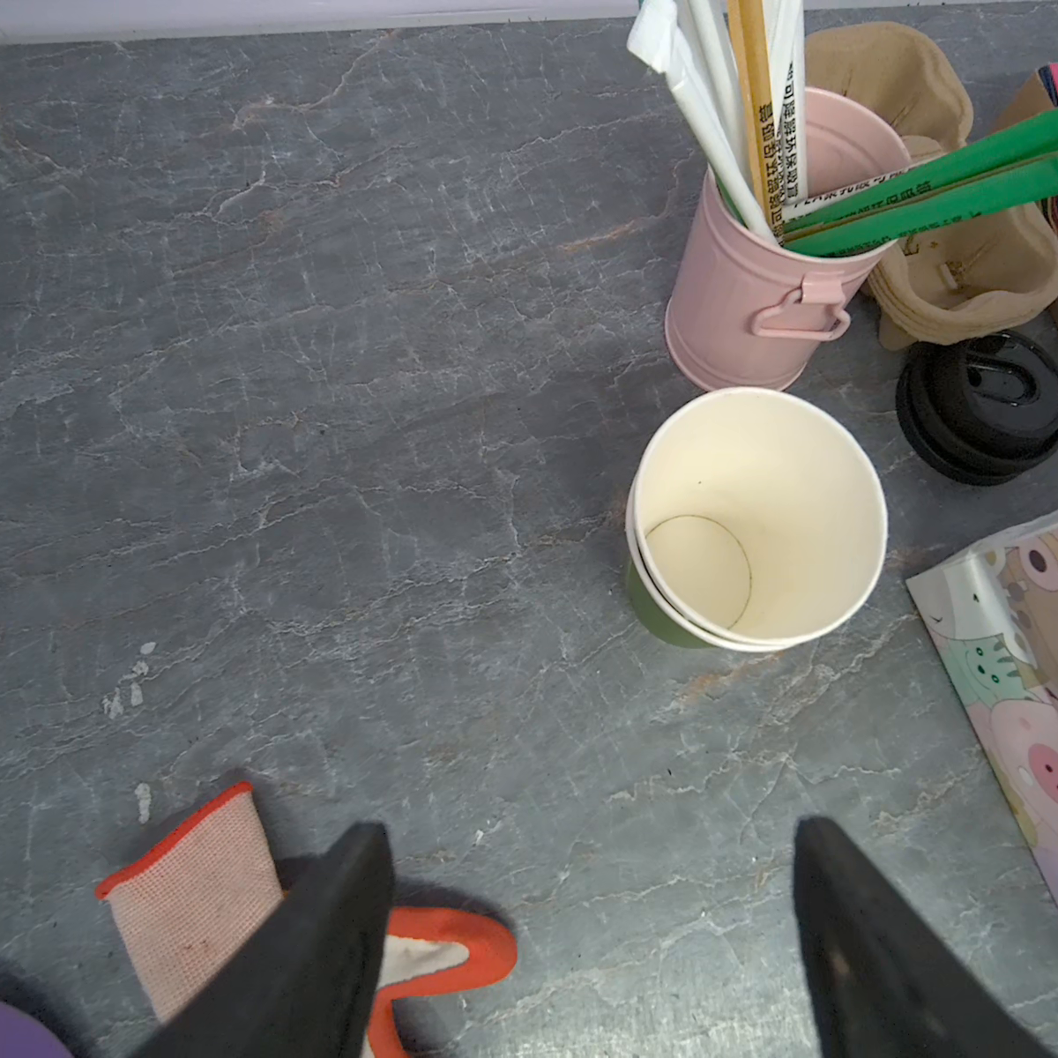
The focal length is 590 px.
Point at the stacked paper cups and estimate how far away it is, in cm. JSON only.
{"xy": [749, 521], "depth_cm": 29.1}
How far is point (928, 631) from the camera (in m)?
0.326
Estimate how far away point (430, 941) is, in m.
0.256
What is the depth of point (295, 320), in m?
0.361
